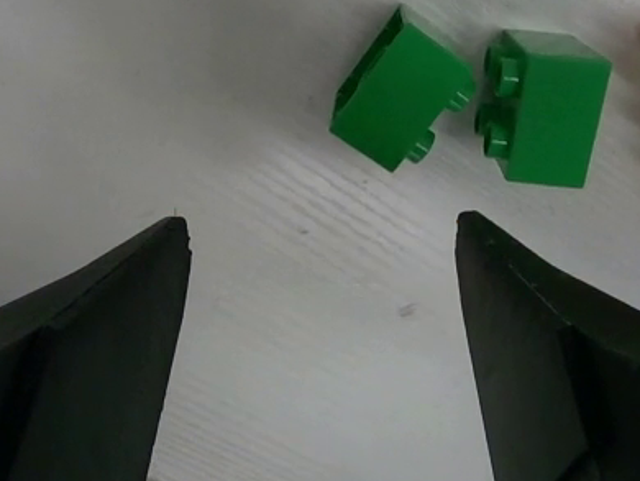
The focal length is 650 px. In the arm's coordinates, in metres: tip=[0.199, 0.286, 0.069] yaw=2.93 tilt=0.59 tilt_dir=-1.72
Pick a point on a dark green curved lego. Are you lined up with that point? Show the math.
Dark green curved lego: at (409, 79)
Where the gripper would land: (333, 169)
Gap right in the picture ~ 0.020 m
Gap up in the picture ~ 0.033 m
Picture right, in the arm's axes = (cos(yaw), sin(yaw)) = (cos(2.93), sin(2.93)) = (-0.978, 0.210)
Picture up, in the arm's axes = (-sin(yaw), cos(yaw)) = (-0.210, -0.978)
Move = gap right * picture right + gap up * picture up = 0.020 * (-0.978, 0.210) + 0.033 * (-0.210, -0.978) = (-0.026, -0.028) m
Target = tip + move = (0.199, 0.286) + (-0.026, -0.028) = (0.173, 0.258) m
Length of the move = sqrt((-0.026)**2 + (-0.028)**2) = 0.038 m
Lined up (within 0.02 m)? 0.038 >= 0.02, so no
